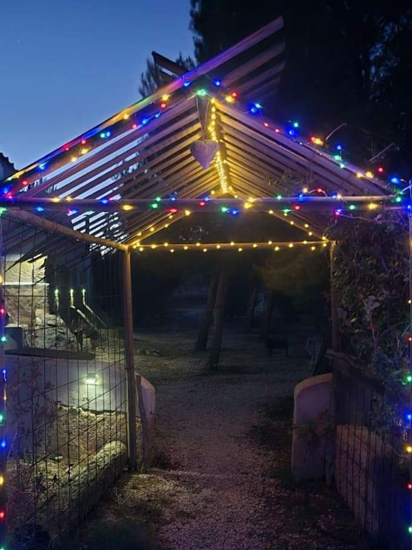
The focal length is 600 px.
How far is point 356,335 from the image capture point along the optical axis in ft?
17.7

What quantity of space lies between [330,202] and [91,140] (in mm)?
1520

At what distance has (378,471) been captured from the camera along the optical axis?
492cm

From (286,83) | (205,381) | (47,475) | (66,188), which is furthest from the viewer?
(205,381)

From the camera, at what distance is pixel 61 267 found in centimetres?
621

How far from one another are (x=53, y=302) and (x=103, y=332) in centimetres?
709

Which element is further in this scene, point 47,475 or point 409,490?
point 47,475

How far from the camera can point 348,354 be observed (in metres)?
6.24

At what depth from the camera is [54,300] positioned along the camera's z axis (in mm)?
6911

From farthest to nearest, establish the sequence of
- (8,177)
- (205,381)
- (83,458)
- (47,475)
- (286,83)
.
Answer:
(205,381) > (286,83) > (83,458) > (47,475) > (8,177)

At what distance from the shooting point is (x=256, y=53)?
4.48 meters

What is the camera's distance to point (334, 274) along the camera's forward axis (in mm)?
6422

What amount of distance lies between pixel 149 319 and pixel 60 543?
84.5 ft

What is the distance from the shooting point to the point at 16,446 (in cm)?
639

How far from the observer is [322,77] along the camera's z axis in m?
8.71

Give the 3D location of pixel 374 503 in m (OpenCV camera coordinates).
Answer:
(1.40, 1.89, 4.98)

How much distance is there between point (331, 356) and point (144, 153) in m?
3.43

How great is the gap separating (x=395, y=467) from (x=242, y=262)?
44.7ft

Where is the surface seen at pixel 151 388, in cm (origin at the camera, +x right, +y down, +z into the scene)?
(-70, 145, 763)

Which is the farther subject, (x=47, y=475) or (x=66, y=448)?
(x=66, y=448)

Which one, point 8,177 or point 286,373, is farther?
point 286,373

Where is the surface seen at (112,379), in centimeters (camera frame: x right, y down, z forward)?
(-119, 135, 762)

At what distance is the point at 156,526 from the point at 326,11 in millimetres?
7413
